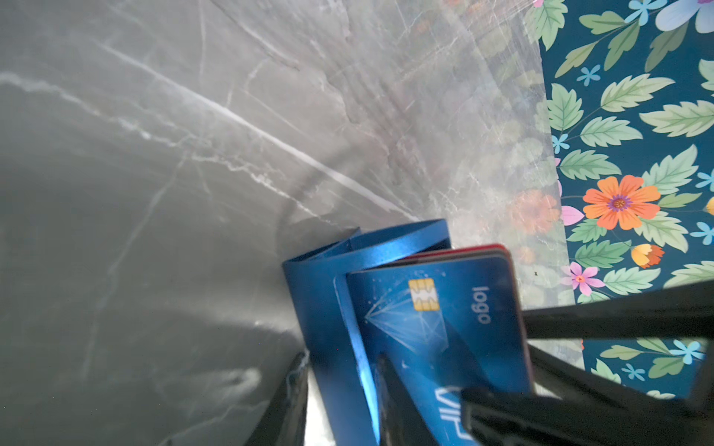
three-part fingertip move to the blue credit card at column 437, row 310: Right: 29 millimeters, then up: 29 millimeters, then back: 3 millimeters
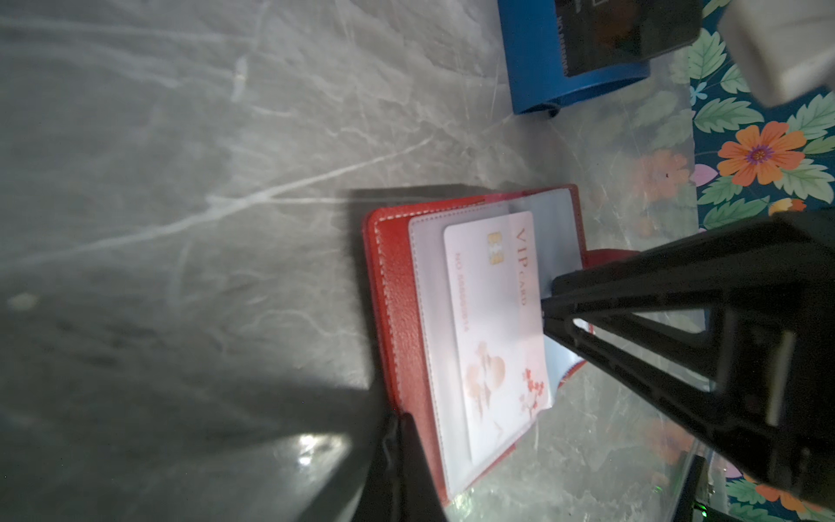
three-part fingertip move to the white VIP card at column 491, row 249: Right: 34 millimeters, then up: 40 millimeters, then forward: 43 millimeters
